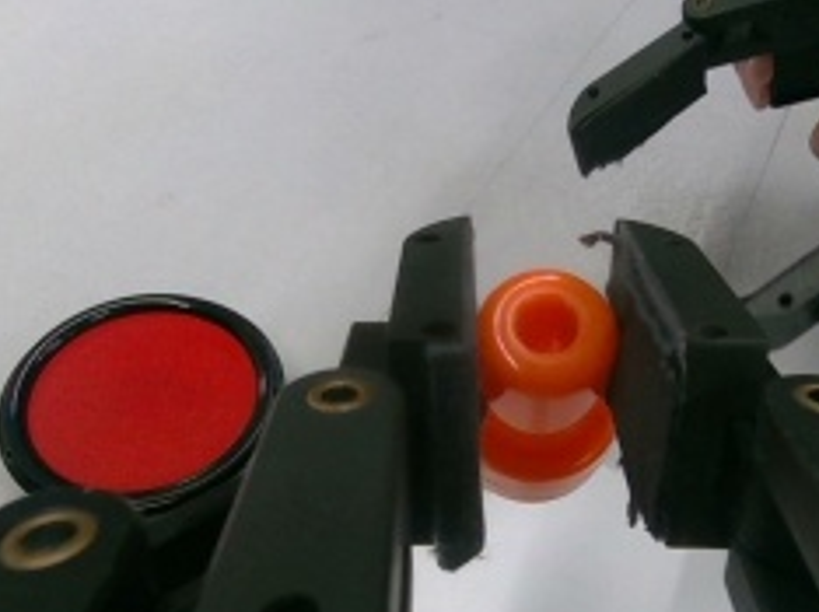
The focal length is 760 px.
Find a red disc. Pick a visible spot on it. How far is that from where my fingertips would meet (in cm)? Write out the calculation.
Where the fingertips would meet: pixel (523, 324), depth ≈ 10.8 cm
Red disc: pixel (141, 407), depth ≈ 19.2 cm
Ahead = object depth - fingertip depth = 19.2 - 10.8 = 8.4 cm
Right of the fingertips ≈ -9.3 cm
Down from the fingertips ≈ 1.7 cm
Total distance = sqrt(ahead^2 + right^2 + down^2) = sqrt(8.4^2 + (-9.3)^2 + 1.7^2) = 12.6 cm
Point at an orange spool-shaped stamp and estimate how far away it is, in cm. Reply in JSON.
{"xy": [547, 330], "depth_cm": 10.8}
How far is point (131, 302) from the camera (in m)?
0.208
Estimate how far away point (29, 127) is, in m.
0.263
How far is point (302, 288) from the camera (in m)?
0.238
